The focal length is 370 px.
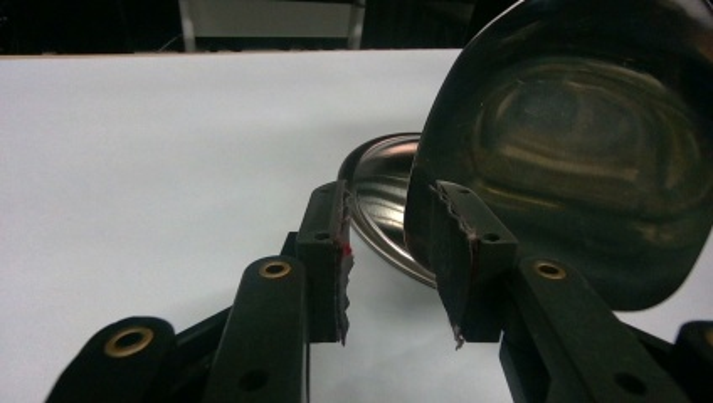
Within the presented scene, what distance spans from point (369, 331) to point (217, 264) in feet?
0.232

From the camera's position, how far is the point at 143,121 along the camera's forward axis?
0.234 meters

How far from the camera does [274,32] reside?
1.553 metres

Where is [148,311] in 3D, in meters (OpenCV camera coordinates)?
(-0.078, 0.041, 0.136)

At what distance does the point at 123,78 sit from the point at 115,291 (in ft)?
0.665

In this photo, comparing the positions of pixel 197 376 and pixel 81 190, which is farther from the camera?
pixel 81 190

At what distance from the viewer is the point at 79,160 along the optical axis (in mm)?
195

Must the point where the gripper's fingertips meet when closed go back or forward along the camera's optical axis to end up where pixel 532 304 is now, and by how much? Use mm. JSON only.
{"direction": "back", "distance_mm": 43}

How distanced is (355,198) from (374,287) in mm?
56

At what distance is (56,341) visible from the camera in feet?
0.401

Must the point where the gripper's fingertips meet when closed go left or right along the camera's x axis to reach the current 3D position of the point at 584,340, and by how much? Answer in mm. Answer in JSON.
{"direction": "right", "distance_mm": 29}

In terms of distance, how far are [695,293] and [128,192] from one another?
29.5 centimetres

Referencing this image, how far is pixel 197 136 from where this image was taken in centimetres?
23.0

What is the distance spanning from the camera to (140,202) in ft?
0.585

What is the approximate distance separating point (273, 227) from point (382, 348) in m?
0.078

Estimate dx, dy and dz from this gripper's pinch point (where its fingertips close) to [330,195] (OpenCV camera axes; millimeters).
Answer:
(-12, 3, -4)

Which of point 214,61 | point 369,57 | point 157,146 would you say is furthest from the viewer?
point 369,57

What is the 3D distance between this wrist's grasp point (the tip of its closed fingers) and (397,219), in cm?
8.5

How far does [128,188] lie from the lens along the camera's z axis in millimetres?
184

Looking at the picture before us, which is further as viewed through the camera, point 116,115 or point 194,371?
point 116,115

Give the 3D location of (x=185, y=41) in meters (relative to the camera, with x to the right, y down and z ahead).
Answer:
(-0.665, -0.628, 1.413)

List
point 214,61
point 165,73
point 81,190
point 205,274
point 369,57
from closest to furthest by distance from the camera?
point 205,274, point 81,190, point 165,73, point 214,61, point 369,57

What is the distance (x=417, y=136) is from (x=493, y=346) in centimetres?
15.0

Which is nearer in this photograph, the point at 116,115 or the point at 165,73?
the point at 116,115

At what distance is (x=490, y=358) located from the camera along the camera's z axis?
5.59 inches

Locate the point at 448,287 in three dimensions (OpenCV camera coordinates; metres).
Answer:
(0.023, 0.021, 0.091)

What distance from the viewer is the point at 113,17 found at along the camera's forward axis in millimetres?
1306
